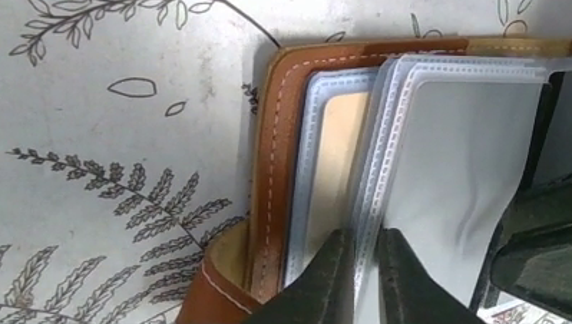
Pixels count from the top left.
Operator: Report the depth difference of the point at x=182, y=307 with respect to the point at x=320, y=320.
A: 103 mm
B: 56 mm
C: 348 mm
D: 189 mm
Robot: B: 56 mm
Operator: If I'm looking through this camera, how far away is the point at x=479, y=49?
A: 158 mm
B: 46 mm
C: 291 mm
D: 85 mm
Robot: A: 158 mm
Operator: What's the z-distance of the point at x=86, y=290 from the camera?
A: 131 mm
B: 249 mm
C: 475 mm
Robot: A: 131 mm
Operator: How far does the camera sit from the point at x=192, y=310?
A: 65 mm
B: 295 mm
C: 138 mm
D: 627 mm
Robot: C: 138 mm
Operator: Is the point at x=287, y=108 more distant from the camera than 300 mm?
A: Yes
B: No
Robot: B: No
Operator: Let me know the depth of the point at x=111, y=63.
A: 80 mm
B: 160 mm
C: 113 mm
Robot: C: 113 mm
